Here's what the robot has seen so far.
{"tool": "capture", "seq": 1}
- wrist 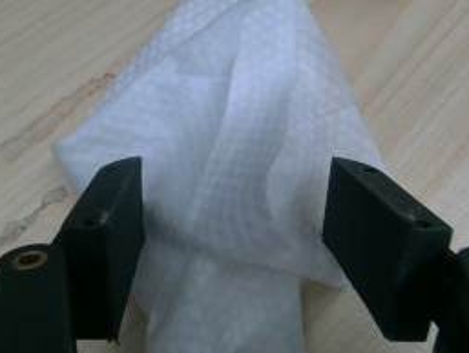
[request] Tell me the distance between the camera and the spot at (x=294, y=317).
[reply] 8.8 centimetres
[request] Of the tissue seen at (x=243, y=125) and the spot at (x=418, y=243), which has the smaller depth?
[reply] the spot at (x=418, y=243)
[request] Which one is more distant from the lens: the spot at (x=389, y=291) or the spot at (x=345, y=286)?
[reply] the spot at (x=345, y=286)
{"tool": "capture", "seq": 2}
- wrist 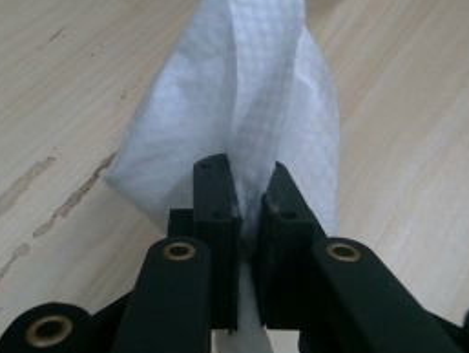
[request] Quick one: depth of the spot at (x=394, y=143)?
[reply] 20.8 centimetres
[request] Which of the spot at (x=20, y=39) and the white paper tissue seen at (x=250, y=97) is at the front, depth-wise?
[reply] the white paper tissue seen at (x=250, y=97)
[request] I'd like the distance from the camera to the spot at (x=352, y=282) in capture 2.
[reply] 6.6 centimetres
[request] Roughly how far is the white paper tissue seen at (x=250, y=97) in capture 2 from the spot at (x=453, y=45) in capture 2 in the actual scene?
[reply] 19.9 centimetres
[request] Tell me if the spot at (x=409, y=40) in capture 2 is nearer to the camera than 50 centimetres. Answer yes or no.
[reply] yes
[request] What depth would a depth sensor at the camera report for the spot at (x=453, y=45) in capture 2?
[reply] 23.7 centimetres
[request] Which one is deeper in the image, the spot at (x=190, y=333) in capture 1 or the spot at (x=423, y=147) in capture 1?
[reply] the spot at (x=423, y=147) in capture 1
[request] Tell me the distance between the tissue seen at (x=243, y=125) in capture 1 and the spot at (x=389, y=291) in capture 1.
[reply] 4.5 centimetres
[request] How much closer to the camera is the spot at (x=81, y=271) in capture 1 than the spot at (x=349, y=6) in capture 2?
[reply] 17.5 centimetres
